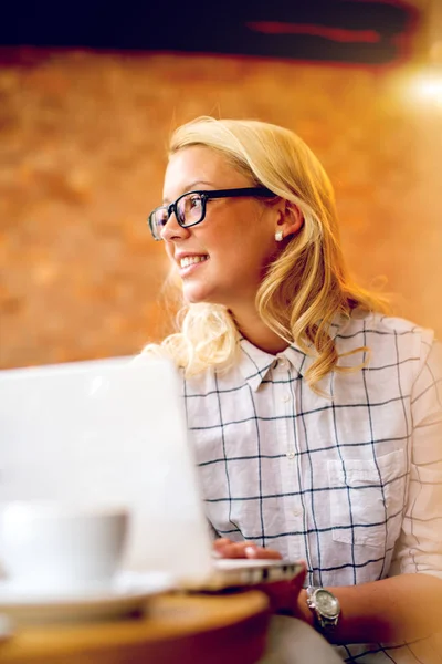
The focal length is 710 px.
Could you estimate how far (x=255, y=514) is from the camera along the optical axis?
1339 mm

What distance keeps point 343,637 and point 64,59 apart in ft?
8.46

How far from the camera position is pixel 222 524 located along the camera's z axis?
136 centimetres

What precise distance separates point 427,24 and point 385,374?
1999mm

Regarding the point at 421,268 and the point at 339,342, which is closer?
the point at 339,342

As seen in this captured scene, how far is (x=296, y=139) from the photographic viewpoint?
154cm

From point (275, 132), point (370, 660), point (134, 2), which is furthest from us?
point (134, 2)

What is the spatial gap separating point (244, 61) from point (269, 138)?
1.74 meters

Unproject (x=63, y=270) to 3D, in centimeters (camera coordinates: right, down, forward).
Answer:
(-65, -25, 292)

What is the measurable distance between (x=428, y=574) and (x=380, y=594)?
11 centimetres

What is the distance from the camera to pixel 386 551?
4.35 feet

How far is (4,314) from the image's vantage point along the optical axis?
113 inches

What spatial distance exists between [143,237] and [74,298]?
386 mm

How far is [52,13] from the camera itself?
9.12 feet

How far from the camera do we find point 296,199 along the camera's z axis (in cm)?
148

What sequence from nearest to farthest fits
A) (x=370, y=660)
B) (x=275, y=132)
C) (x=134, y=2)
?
1. (x=370, y=660)
2. (x=275, y=132)
3. (x=134, y=2)

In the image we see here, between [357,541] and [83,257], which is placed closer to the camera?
[357,541]

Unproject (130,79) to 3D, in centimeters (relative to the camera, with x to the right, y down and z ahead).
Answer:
(-38, -107, 300)

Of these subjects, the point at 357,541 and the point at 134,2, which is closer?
the point at 357,541

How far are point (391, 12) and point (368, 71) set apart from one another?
0.35m

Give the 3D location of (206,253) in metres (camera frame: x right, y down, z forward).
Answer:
(-0.03, -0.16, 1.46)

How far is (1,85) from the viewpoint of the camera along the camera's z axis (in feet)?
9.56

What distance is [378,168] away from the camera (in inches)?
122
